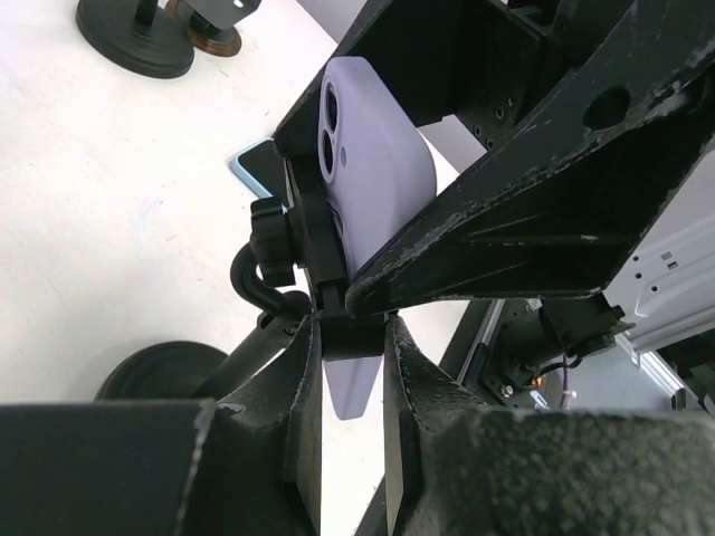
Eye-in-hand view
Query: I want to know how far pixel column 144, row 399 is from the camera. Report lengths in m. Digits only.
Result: 0.277
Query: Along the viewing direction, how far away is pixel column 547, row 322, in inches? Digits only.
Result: 19.7
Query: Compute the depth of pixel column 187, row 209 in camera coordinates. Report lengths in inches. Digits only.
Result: 15.2
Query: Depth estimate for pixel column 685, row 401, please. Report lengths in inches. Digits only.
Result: 29.3
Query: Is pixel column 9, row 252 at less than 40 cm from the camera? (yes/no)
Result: yes
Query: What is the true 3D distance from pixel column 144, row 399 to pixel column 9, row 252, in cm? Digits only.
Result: 13.4
